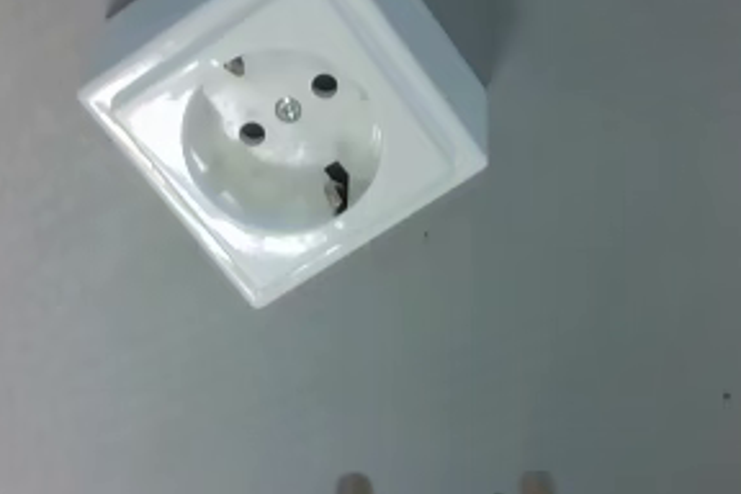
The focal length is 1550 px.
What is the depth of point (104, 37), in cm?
33.8
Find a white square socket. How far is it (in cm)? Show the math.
Position in the image: (286, 91)
Endpoints: (157, 191), (422, 5)
Span in pixels = √((422 − 157)² + (191 − 5)²) = 324 px
True span ≈ 7.1 cm
Depth = focal length × true span ÷ span in pixels = 1550 × 7.1 ÷ 324 = 34.0 cm
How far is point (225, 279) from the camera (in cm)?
38.5
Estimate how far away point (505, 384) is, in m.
0.40
